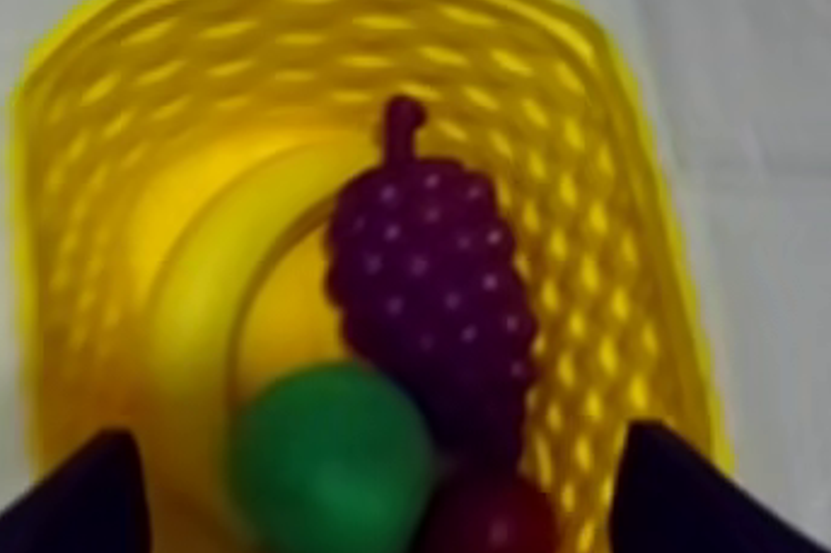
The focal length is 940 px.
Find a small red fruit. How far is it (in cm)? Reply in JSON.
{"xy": [494, 537], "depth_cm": 25.3}
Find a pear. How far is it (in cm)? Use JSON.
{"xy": [327, 476], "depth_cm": 25.4}
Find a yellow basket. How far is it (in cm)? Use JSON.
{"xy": [303, 13], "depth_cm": 27.8}
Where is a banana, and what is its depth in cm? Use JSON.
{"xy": [199, 281], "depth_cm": 30.1}
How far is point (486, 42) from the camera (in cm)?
28.8
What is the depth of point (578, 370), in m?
0.305
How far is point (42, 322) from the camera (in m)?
0.209
